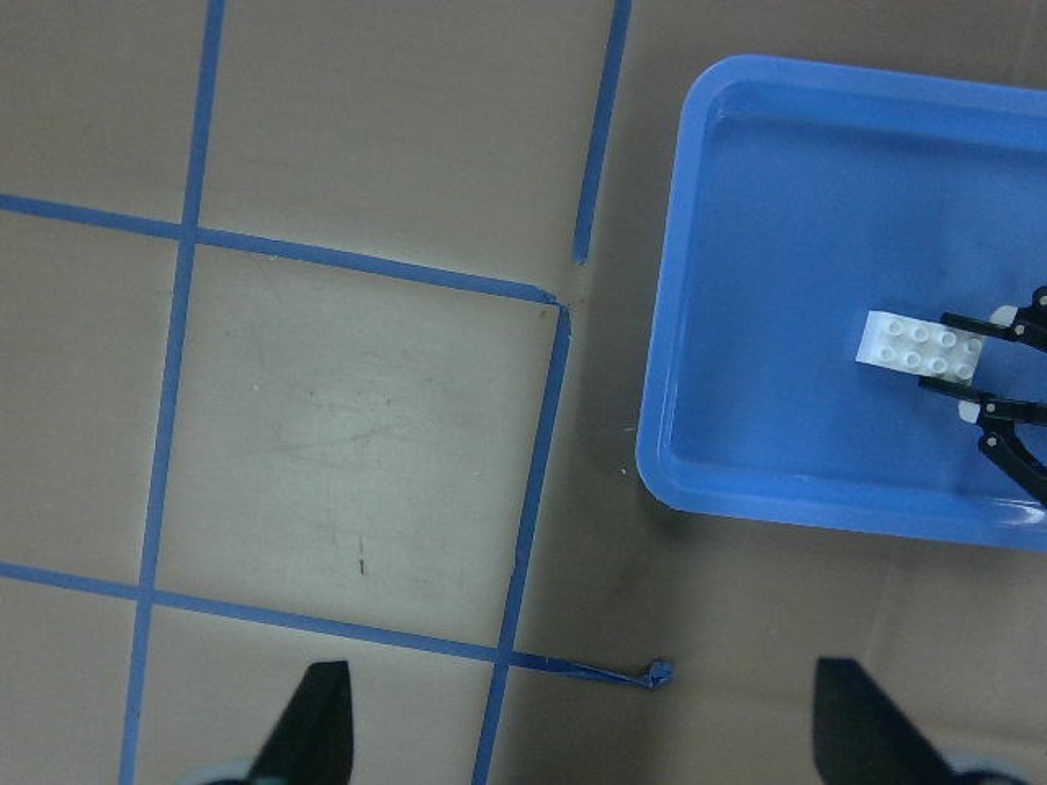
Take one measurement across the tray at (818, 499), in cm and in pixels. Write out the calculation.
Real size ≈ 26.6 cm
Edge pixels: (837, 528), (888, 73)
Apparent size = sqrt((888 - 837)^2 + (528 - 73)^2) = 458 px
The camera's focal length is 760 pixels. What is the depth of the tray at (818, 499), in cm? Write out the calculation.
Depth = focal length * real size / apparent size = 760 * 26.6 / 458 = 44.1 cm
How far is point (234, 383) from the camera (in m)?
0.485
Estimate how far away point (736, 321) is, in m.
0.474
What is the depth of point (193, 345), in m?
0.482
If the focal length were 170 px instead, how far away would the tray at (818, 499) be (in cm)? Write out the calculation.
Depth = focal length * real size / apparent size = 170 * 26.6 / 458 = 9.9 cm
